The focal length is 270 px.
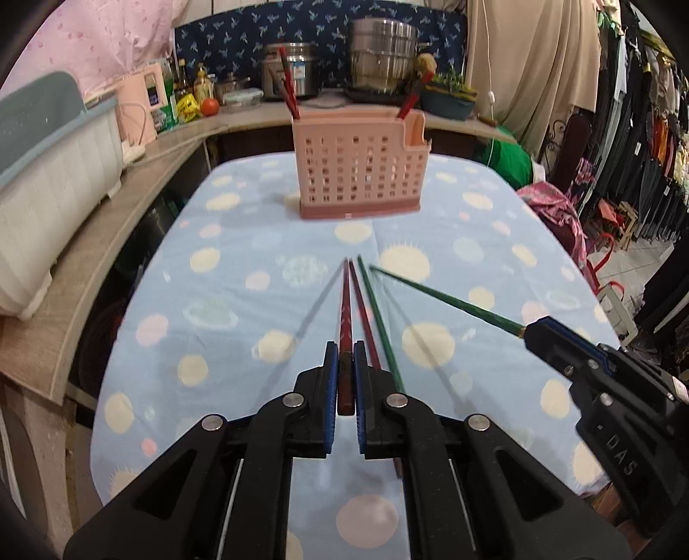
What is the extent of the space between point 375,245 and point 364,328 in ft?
0.409

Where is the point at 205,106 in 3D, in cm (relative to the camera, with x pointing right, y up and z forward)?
(-54.0, 66.6, 75.2)

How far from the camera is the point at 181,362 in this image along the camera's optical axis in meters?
0.221

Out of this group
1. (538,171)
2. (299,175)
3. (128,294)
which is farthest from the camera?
(538,171)

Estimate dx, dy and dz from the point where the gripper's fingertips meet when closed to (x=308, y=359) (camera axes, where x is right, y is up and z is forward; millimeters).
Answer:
(-33, -39, 104)

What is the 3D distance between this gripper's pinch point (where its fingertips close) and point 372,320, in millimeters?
136

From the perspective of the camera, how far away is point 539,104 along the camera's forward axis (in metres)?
0.907

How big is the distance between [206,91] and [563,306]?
134.8 cm

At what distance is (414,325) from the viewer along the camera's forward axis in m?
0.260

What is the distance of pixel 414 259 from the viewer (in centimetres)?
32.3

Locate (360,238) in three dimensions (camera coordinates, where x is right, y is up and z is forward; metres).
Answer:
(0.019, 0.054, 0.347)

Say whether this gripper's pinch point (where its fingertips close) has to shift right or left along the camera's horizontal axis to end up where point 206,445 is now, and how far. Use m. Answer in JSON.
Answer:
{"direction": "left", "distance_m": 0.037}

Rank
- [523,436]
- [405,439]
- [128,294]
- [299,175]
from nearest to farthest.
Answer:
[405,439], [523,436], [299,175], [128,294]

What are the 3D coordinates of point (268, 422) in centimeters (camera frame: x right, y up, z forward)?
(-2.2, -4.1, 6.6)

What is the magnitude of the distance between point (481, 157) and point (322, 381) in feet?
3.994

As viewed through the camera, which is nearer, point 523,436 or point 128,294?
point 523,436

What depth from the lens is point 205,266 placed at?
1.017 feet

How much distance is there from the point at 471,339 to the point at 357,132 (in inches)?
10.61

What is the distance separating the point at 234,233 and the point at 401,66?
0.908 meters

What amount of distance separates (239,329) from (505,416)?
27.6 centimetres

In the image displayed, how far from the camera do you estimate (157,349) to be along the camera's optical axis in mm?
227

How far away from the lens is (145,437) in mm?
162

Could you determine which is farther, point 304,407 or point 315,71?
point 315,71

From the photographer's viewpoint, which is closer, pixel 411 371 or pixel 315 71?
pixel 411 371

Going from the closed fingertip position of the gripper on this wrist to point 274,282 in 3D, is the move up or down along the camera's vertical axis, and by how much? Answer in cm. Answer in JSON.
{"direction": "up", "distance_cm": 3.2}

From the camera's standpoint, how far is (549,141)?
102.2cm

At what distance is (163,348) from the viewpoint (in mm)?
229
